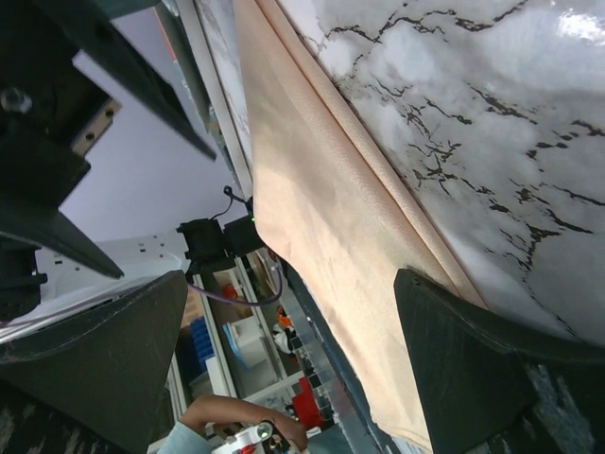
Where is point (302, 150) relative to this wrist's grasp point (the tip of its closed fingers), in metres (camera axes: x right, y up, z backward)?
(0.004, 0.059, -0.040)

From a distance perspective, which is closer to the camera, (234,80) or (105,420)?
(105,420)

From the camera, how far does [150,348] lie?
0.115 metres

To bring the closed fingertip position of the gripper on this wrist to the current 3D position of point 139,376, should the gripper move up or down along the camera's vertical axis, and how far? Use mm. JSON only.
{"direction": "down", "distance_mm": 23}

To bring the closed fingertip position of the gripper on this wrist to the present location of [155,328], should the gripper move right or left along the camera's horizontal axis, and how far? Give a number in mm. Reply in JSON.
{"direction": "left", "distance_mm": 42}

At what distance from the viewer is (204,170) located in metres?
0.865

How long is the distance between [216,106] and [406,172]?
1.307ft

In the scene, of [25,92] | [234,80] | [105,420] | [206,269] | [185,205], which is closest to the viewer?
[105,420]

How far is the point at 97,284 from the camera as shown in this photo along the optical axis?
19.76 inches

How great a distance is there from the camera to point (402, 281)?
0.140m

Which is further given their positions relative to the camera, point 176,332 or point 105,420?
point 176,332

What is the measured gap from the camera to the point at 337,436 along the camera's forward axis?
3.580ft

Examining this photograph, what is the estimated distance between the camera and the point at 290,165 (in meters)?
0.216

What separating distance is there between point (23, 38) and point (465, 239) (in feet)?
0.737

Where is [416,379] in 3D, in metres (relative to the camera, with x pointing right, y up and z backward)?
(0.038, -0.051, -0.125)

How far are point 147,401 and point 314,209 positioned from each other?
132 millimetres

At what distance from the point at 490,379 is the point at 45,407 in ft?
0.284

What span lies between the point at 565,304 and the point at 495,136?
1.52 inches

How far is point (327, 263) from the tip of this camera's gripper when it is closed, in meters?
0.092

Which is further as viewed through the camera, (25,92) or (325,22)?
(25,92)

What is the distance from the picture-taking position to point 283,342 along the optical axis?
7.602 ft

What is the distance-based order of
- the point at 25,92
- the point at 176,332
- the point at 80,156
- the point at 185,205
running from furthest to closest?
the point at 185,205 → the point at 80,156 → the point at 25,92 → the point at 176,332

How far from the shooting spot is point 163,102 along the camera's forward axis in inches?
7.92

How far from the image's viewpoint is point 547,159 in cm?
6.8

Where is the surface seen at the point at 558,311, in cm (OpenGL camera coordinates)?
(5.6, -1.8, -8.1)

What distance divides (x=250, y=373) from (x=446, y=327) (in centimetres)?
248.4

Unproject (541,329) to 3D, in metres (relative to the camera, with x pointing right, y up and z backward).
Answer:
(0.057, -0.024, -0.089)
